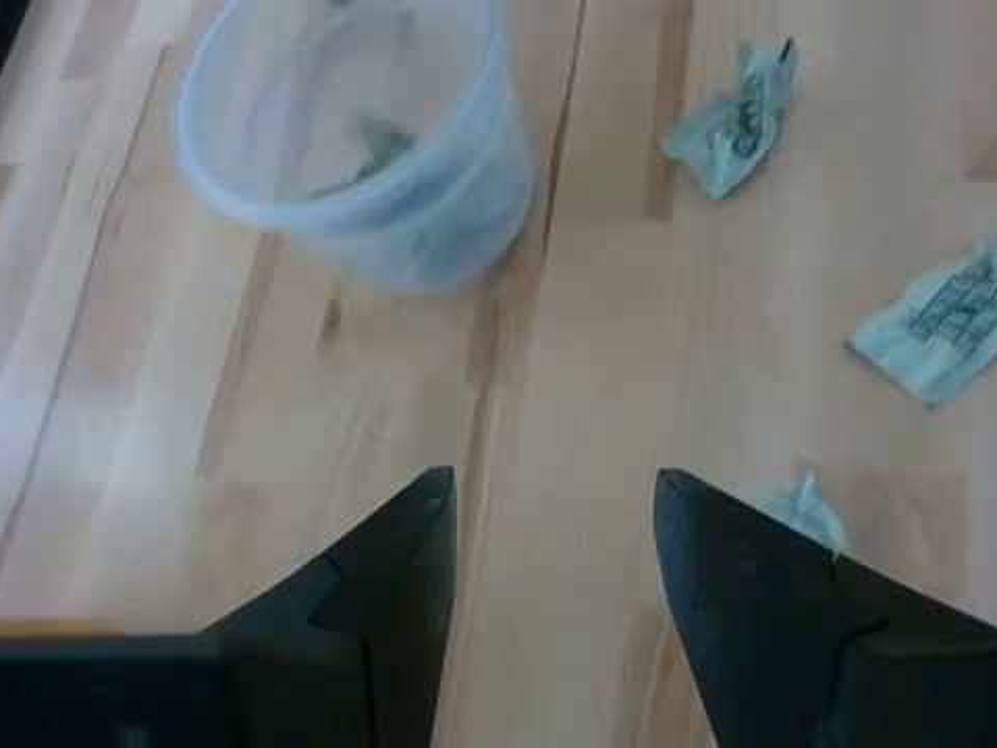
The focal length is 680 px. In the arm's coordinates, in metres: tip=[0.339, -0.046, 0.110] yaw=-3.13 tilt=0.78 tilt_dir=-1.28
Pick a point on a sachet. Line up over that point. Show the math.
Sachet: pixel (802, 510)
Spot straight below the gripper: (624, 571)
Offset right in the image ≈ 0.052 m
Offset up in the image ≈ 0.014 m
Image right, in the arm's axes = (cos(yaw), sin(yaw)) = (cos(-3.13), sin(-3.13)) = (-1.000, -0.012)
Image up, in the arm's axes = (-sin(yaw), cos(yaw)) = (0.012, -1.000)
Move = offset right · image right + offset up · image up = 0.052 · (-1.000, -0.012) + 0.014 · (0.012, -1.000) = (-0.052, -0.015) m
Target = tip + move = (0.339, -0.046) + (-0.052, -0.015) = (0.287, -0.061) m
Length of the move = √((-0.052)² + (-0.015)²) = 0.054 m
Lined up before moving (within 0.02 m)? 0.054 ≥ 0.02, so no
